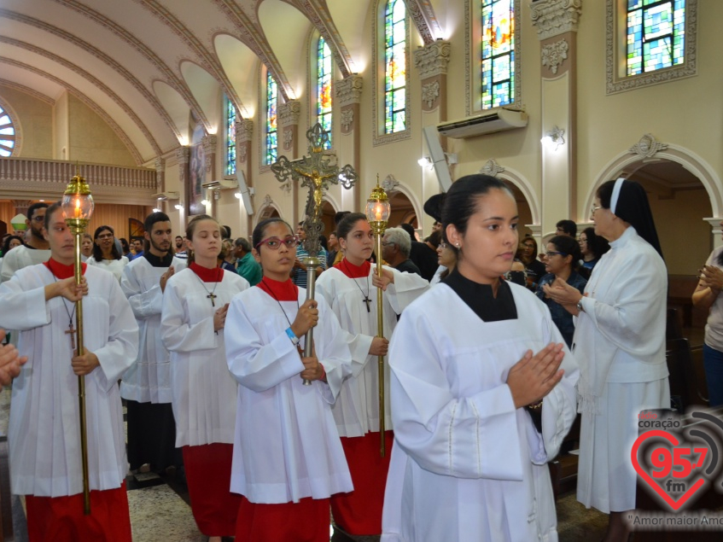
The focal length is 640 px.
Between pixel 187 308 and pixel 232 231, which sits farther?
pixel 232 231

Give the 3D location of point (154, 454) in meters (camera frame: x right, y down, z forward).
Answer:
(-1.62, 1.43, 4.94)

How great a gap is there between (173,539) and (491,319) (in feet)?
8.90

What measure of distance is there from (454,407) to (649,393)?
5.81 ft

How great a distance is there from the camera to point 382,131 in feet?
49.1

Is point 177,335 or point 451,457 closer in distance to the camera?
point 451,457

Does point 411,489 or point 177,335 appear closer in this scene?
point 411,489

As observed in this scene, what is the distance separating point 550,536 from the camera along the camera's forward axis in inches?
83.7

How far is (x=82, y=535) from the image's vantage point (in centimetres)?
317

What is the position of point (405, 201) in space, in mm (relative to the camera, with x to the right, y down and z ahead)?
(1249, -1988, 18378)

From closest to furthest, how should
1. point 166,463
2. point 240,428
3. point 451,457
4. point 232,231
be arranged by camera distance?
point 451,457 < point 240,428 < point 166,463 < point 232,231

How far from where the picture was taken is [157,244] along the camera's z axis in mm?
4948

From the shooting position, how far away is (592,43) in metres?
10.5

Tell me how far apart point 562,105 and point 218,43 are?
461 inches

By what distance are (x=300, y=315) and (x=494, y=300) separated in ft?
3.60

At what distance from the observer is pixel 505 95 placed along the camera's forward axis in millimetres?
12036

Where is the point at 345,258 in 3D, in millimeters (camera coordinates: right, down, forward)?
(-112, -88, 4366)

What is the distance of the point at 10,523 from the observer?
91.4 inches

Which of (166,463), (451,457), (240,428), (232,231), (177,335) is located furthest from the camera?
(232,231)

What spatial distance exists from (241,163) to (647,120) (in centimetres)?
1341

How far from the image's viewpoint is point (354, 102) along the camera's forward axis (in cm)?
1542

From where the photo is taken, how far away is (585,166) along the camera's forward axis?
422 inches

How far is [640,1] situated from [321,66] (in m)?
9.17
